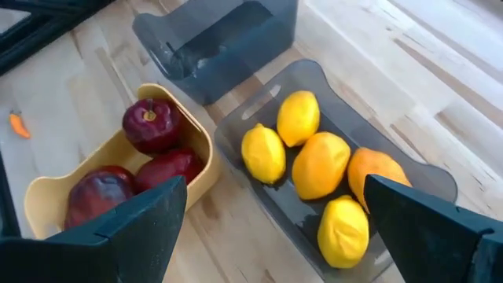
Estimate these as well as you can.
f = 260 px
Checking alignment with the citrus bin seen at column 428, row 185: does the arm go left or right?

Right

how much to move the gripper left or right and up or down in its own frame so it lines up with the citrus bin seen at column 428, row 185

Right: 5.6 in, down: 2.3 in

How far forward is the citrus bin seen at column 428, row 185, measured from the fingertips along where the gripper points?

About 4.1 in

